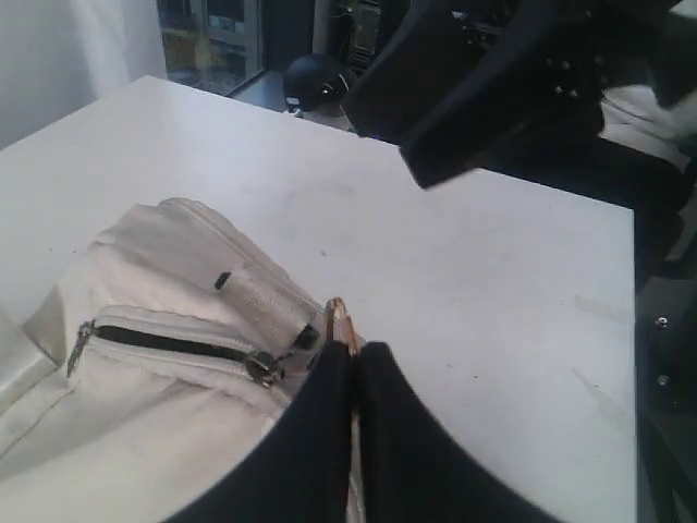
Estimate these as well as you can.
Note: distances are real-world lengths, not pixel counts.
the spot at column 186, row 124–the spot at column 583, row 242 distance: 54 cm
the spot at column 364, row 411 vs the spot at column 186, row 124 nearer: The spot at column 364, row 411
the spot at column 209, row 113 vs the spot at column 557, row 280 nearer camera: The spot at column 557, row 280
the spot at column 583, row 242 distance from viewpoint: 63 cm
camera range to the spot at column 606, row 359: 49 cm
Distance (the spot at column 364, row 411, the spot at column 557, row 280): 53 cm
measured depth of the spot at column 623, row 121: 96 cm
